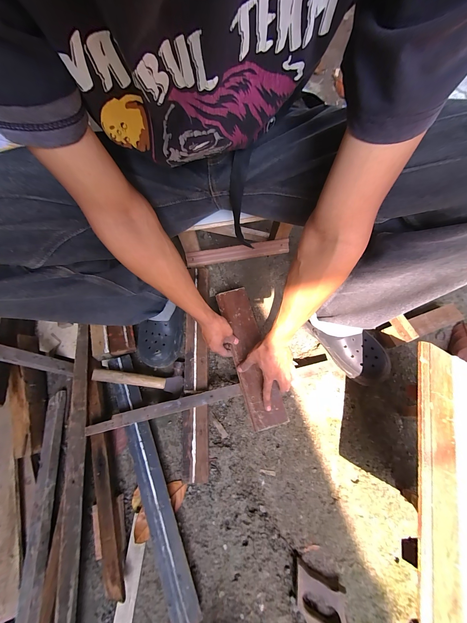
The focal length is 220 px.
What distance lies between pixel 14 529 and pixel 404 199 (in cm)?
89.9

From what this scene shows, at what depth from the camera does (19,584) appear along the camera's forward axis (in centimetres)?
43.8

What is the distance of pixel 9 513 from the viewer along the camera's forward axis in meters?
0.478

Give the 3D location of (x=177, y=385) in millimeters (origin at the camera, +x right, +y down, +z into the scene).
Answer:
(-146, 193, 585)

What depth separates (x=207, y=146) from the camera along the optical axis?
260 millimetres

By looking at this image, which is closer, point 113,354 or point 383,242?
point 383,242

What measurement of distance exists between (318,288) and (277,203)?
0.539 ft

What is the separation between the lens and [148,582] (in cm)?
47.7

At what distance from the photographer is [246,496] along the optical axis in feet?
1.756

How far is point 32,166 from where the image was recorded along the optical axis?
256mm

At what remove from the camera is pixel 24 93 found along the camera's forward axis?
0.178 metres

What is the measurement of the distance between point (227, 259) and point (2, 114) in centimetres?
47.5

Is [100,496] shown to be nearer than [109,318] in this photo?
No

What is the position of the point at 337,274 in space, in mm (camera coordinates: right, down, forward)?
(134, -47, 290)

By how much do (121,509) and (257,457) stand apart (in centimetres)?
32.8

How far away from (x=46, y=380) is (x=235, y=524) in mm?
598

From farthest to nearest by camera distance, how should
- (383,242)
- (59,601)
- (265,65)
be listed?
(59,601) > (383,242) > (265,65)

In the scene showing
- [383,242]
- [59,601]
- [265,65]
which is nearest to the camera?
[265,65]

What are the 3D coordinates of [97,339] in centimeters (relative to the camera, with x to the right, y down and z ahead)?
(-34.8, 7.1, 57.4)

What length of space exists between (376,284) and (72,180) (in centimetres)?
44.3

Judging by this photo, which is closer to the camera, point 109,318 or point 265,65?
point 265,65

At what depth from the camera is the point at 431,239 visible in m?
0.255

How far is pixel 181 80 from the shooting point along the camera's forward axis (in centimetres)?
19.6
